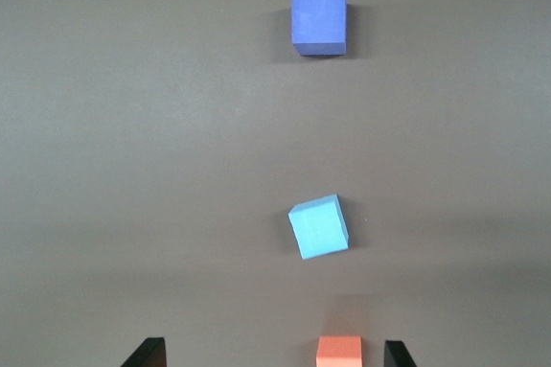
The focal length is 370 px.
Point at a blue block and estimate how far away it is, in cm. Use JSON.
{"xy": [318, 5], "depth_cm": 40.5}
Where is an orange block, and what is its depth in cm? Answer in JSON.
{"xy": [340, 355], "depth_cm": 50.6}
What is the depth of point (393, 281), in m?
0.523
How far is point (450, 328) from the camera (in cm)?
52.6
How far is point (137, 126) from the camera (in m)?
0.523
